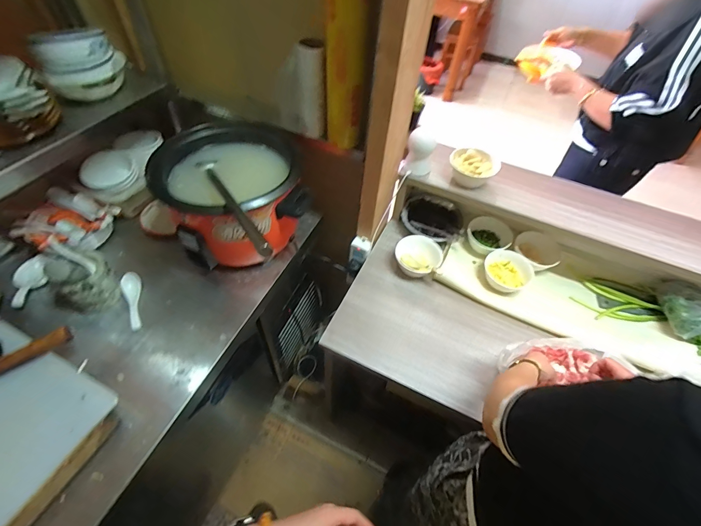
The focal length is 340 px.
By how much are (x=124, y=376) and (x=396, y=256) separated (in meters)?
0.68

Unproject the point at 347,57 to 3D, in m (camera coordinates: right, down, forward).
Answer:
(-0.006, -0.408, 0.680)

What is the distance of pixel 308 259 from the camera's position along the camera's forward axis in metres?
1.07

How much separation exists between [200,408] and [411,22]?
848 mm

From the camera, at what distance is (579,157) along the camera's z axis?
1233 mm

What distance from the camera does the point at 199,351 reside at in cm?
74.4

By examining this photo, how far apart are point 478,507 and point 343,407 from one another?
0.80m

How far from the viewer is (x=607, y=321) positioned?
0.87 m

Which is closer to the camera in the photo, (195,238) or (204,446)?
(195,238)

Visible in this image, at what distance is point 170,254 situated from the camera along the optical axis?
2.926ft

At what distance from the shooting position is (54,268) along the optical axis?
655mm

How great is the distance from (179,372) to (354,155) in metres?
0.69

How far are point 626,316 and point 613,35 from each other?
1.00 m

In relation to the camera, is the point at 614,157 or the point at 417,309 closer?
the point at 417,309

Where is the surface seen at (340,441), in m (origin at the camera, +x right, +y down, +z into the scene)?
(-0.038, 0.665, 1.281)

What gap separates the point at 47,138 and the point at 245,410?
825mm

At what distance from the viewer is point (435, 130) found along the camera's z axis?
5.328 feet

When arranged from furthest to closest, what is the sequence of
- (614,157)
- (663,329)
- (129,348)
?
(614,157) > (663,329) > (129,348)

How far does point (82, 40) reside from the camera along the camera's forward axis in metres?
0.71

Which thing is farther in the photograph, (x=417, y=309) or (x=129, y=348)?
(x=417, y=309)

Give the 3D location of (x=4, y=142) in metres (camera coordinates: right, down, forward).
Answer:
(-0.687, -0.239, 0.682)

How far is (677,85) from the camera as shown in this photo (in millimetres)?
868

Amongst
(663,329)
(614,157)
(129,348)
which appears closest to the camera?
(129,348)
